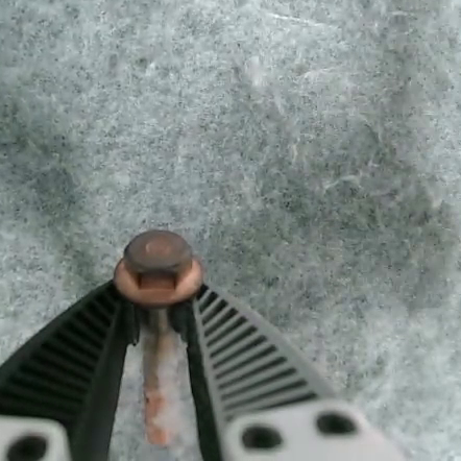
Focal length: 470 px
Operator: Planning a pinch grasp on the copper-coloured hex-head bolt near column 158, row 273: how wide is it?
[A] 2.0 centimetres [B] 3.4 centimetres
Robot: [A]
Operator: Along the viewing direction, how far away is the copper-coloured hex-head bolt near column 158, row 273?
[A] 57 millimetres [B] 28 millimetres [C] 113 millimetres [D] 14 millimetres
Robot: [C]
